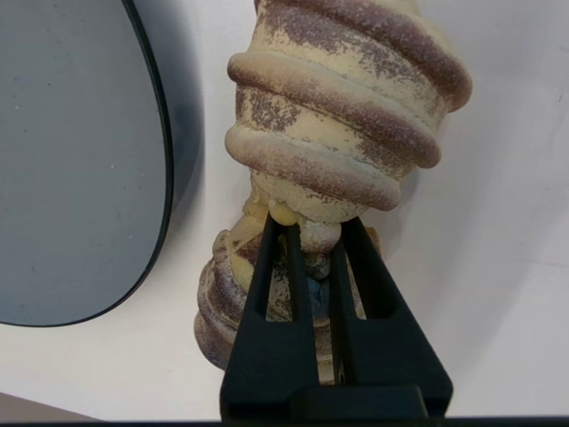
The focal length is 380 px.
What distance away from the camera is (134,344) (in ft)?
0.756

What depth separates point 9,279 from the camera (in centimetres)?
18.8

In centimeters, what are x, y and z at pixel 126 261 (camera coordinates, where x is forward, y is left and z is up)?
(16.0, 6.6, -2.0)

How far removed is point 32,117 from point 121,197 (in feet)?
0.157

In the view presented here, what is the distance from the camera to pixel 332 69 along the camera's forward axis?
0.082 m

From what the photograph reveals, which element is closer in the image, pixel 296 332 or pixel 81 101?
pixel 296 332

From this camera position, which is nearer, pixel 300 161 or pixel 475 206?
pixel 300 161

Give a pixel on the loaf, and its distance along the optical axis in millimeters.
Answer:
(338, 118), 84 millimeters

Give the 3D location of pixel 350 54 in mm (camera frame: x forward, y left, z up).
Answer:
(81, -14, 33)

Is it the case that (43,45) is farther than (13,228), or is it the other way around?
(13,228)

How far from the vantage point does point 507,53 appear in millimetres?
113

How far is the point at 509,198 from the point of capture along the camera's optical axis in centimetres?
13.5

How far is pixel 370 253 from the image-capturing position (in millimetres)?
96

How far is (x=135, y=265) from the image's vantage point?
15.7 cm

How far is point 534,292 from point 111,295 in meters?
0.178

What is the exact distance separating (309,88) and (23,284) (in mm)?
182

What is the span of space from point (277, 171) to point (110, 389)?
251mm

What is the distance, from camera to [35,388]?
289 mm
